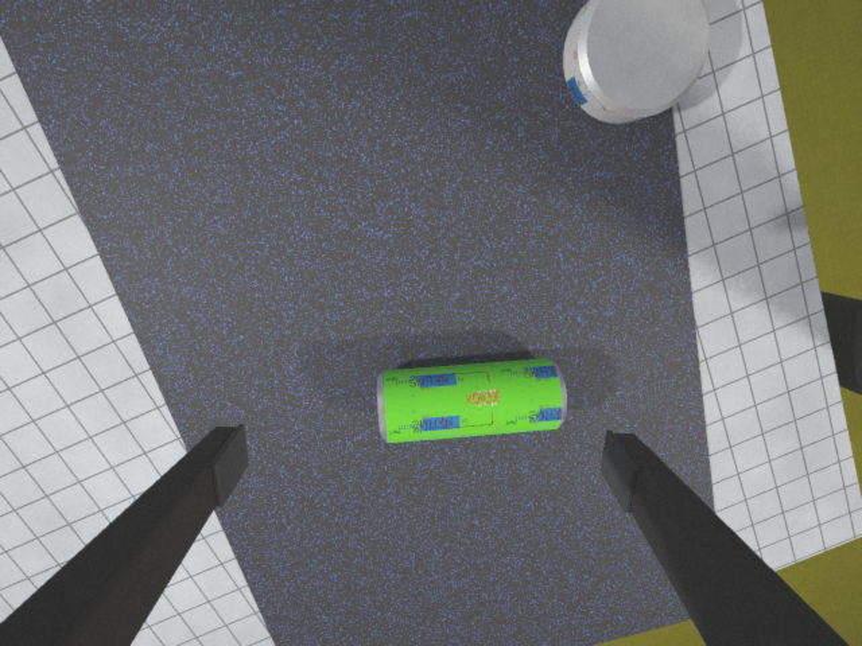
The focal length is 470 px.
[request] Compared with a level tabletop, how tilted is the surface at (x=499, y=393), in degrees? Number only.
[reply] 31
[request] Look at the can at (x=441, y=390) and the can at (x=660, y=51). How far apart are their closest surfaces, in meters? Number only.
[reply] 0.172
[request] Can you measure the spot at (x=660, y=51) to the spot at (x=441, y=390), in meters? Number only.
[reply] 0.258
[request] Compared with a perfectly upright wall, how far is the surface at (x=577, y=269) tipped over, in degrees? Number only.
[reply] 90
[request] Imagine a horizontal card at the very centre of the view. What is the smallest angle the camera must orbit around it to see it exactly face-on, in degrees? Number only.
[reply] 15
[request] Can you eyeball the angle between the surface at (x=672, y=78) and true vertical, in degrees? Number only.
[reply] 90
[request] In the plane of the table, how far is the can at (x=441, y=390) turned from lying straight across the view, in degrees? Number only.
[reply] 3
